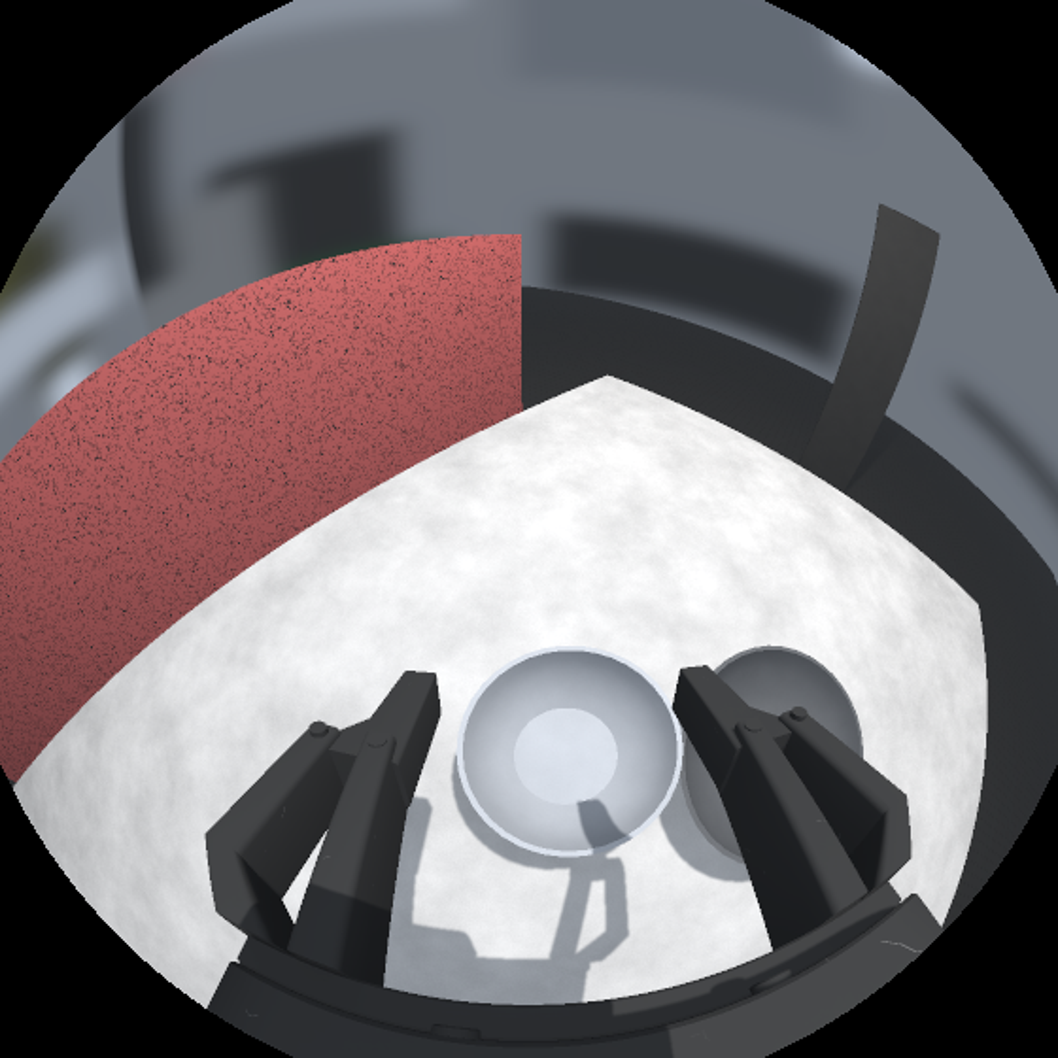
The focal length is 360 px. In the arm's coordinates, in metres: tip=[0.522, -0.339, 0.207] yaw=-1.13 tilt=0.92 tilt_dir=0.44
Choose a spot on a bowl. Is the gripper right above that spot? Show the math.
Bowl: at (569, 750)
Where the gripper would land, going straight down: (544, 751)
Gap right in the image: about 0.014 m
Gap up in the image: about 0.000 m
Image right, in the arm's axes = (cos(yaw), sin(yaw)) = (cos(-1.13), sin(-1.13)) = (0.427, -0.904)
Image up, in the arm's axes = (-sin(yaw), cos(yaw)) = (0.904, 0.427)
Move = gap right * image right + gap up * image up = 0.014 * (0.427, -0.904) + 0.000 * (0.904, 0.427) = (0.006, -0.013) m
Goal = tip + move = (0.522, -0.339) + (0.006, -0.013) = (0.528, -0.352) m
Distance to move = sqrt(0.006^2 + (-0.013)^2) = 0.014 m
Lined up (within 0.02 m)? 0.014 < 0.02, so yes
